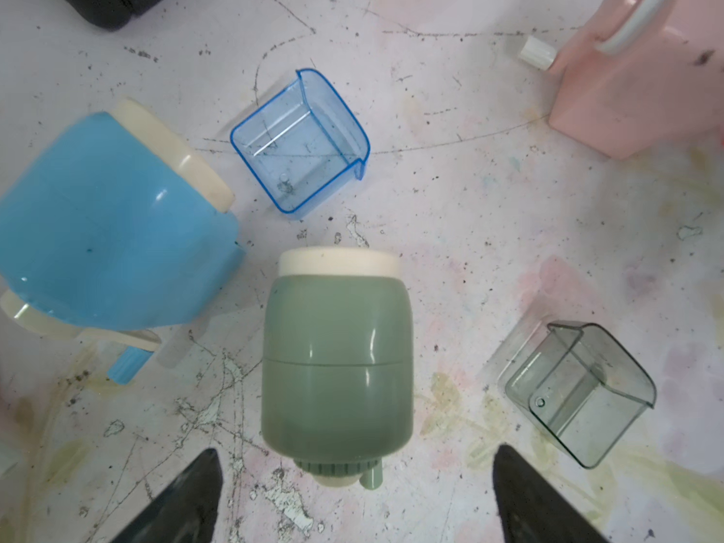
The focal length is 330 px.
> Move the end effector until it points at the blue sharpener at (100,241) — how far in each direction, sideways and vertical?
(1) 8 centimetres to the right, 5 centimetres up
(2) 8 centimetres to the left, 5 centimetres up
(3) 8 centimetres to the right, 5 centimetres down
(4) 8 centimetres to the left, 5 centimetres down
2
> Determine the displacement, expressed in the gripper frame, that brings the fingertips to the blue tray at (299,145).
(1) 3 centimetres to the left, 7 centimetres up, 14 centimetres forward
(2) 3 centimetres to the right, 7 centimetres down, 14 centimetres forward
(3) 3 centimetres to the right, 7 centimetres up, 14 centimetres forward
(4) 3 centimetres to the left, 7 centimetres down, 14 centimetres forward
1
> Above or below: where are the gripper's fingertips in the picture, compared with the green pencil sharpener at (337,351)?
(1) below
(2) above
1
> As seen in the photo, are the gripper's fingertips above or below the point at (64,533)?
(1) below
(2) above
2
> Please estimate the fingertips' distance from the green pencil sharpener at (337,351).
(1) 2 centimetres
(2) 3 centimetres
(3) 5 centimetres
2
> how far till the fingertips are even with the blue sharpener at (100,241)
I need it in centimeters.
3 centimetres.
